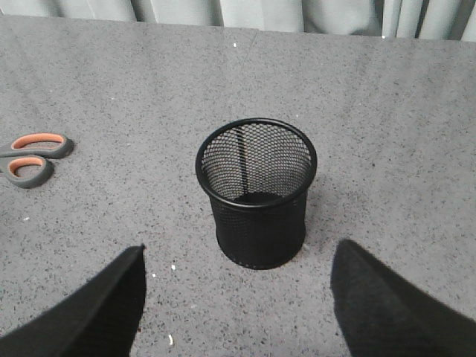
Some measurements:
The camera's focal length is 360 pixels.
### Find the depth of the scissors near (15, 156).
0.421 m

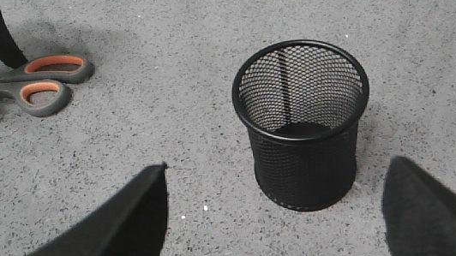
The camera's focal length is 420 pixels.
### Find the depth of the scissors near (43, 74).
0.424 m

